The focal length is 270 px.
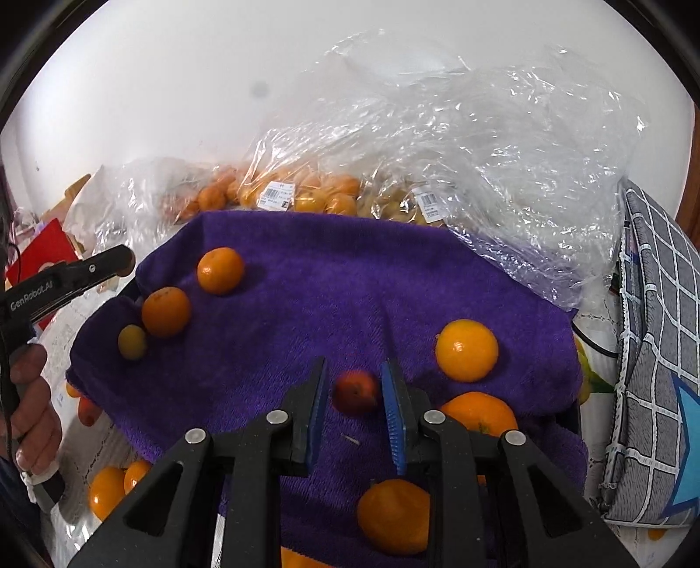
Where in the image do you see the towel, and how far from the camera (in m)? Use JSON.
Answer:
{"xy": [332, 284], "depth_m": 0.202}

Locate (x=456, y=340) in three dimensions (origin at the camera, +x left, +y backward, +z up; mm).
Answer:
(-51, -129, -22)

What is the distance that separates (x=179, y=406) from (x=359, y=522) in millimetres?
126

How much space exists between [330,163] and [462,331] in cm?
24.5

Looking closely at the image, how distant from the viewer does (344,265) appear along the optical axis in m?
0.215

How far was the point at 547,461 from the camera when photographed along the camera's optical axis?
0.051 meters

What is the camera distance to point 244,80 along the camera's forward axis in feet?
0.929

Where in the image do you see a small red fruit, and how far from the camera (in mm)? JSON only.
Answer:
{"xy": [355, 391], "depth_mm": 122}

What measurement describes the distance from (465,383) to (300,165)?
28.6cm

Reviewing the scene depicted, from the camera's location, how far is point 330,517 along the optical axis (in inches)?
3.59

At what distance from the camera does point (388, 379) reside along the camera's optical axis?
4.09 inches

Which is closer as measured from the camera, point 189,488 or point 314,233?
point 189,488

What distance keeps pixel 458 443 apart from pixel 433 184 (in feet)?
0.673

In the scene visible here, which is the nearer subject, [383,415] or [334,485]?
[334,485]

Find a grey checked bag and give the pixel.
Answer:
[655,350]

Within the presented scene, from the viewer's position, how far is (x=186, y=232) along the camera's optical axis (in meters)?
0.228

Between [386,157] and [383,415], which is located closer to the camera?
[383,415]

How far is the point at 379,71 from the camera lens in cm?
23.4

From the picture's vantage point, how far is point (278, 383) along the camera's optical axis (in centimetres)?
14.5

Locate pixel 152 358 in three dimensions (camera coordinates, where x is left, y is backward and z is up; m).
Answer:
(0.153, -0.156, -0.046)
